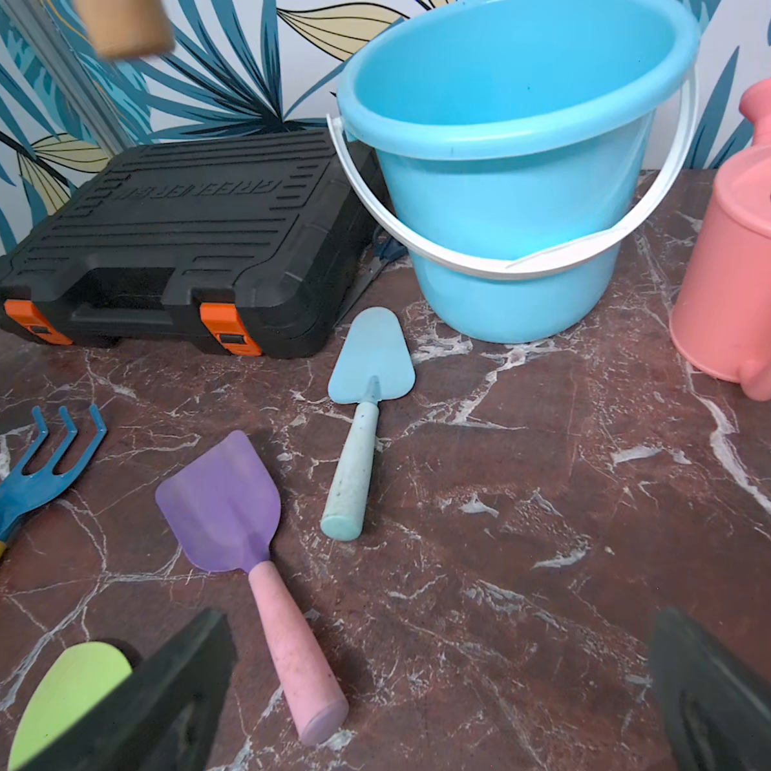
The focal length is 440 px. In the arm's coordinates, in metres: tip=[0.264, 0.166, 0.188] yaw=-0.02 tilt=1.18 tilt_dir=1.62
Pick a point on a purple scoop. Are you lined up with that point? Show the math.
Purple scoop: pixel (218, 502)
Spot straight below the gripper: (495, 719)
Error right in the image ≈ -0.192 m
Error up in the image ≈ 0.120 m
Image right, in the arm's axes = (cos(yaw), sin(yaw)) = (cos(-0.02), sin(-0.02)) = (1.000, -0.020)
Image up, in the arm's axes = (-sin(yaw), cos(yaw)) = (0.020, 1.000)
Move = error right · image right + error up · image up = -0.192 · (1.000, -0.020) + 0.120 · (0.020, 1.000) = (-0.190, 0.124) m
New position = tip + move = (0.264, 0.166) + (-0.190, 0.124) = (0.074, 0.290) m
Length of the move = √((-0.190)² + 0.124²) = 0.227 m
Lined up (within 0.02 m)? 0.227 ≥ 0.02, so no
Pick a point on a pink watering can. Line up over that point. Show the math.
Pink watering can: pixel (766, 305)
Spot straight below the gripper: (495, 719)
Error right in the image ≈ 0.182 m
Error up in the image ≈ 0.184 m
Image right, in the arm's axes = (cos(yaw), sin(yaw)) = (cos(-0.02), sin(-0.02)) = (1.000, -0.020)
Image up, in the arm's axes = (-sin(yaw), cos(yaw)) = (0.020, 1.000)
Move = error right · image right + error up · image up = 0.182 · (1.000, -0.020) + 0.184 · (0.020, 1.000) = (0.186, 0.180) m
New position = tip + move = (0.264, 0.166) + (0.186, 0.180) = (0.450, 0.346) m
Length of the move = √(0.186² + 0.180²) = 0.259 m
Lined up already (within 0.02 m)? 0.259 ≥ 0.02, so no
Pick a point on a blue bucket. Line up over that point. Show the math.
Blue bucket: pixel (503, 98)
Spot straight below the gripper: (495, 719)
Error right in the image ≈ 0.045 m
Error up in the image ≈ 0.395 m
Image right, in the arm's axes = (cos(yaw), sin(yaw)) = (cos(-0.02), sin(-0.02)) = (1.000, -0.020)
Image up, in the arm's axes = (-sin(yaw), cos(yaw)) = (0.020, 1.000)
Move = error right · image right + error up · image up = 0.045 · (1.000, -0.020) + 0.395 · (0.020, 1.000) = (0.053, 0.394) m
New position = tip + move = (0.264, 0.166) + (0.053, 0.394) = (0.317, 0.560) m
Length of the move = √(0.053² + 0.394²) = 0.398 m
Lined up already (within 0.02 m)? 0.398 ≥ 0.02, so no
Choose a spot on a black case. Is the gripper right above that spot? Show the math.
Black case: pixel (236, 221)
Spot straight below the gripper: (495, 719)
Error right in the image ≈ -0.213 m
Error up in the image ≈ 0.351 m
Image right, in the arm's axes = (cos(yaw), sin(yaw)) = (cos(-0.02), sin(-0.02)) = (1.000, -0.020)
Image up, in the arm's axes = (-sin(yaw), cos(yaw)) = (0.020, 1.000)
Move = error right · image right + error up · image up = -0.213 · (1.000, -0.020) + 0.351 · (0.020, 1.000) = (-0.206, 0.355) m
New position = tip + move = (0.264, 0.166) + (-0.206, 0.355) = (0.058, 0.521) m
Length of the move = √((-0.206)² + 0.355²) = 0.410 m
Lined up (within 0.02 m)? 0.410 ≥ 0.02, so no
